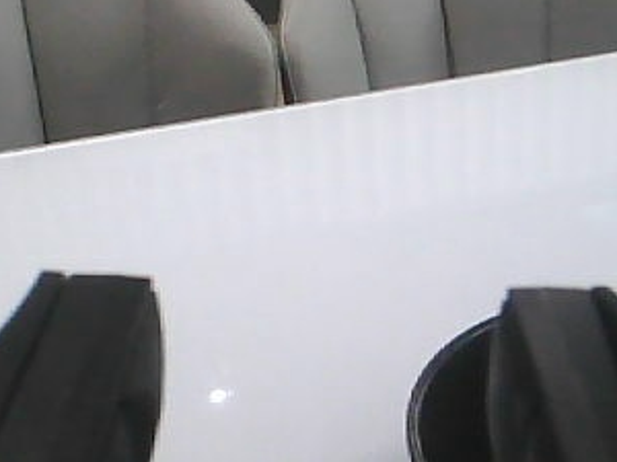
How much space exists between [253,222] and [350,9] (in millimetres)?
532

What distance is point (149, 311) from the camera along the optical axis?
4.30 inches

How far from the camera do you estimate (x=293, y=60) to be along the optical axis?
3.566 ft

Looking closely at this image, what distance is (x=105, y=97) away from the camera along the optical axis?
1.123m

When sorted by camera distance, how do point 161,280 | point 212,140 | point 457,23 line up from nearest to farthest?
point 161,280
point 212,140
point 457,23

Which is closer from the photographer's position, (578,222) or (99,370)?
(99,370)

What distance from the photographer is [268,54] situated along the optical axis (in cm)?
107.1

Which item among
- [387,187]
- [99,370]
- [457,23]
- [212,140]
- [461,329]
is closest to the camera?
[99,370]

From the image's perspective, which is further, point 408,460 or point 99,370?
point 408,460

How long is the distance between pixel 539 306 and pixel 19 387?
53 millimetres

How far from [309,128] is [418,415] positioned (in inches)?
20.27

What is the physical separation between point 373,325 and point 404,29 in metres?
0.698

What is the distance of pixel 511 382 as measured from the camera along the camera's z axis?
11.0 centimetres

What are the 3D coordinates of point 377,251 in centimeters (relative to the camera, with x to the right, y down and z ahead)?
(4.5, 1.3, 66.7)

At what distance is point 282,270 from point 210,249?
59 millimetres

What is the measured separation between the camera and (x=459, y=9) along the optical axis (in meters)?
1.237

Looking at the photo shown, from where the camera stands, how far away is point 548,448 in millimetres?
95

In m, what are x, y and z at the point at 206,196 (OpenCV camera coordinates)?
(-0.076, -0.026, 0.758)

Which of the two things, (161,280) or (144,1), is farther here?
(144,1)

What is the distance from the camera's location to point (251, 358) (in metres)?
0.568

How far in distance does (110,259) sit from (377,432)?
0.252 meters

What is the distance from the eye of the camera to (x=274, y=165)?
2.623 ft

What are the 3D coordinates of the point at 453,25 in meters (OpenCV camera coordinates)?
(0.182, -0.257, 1.243)
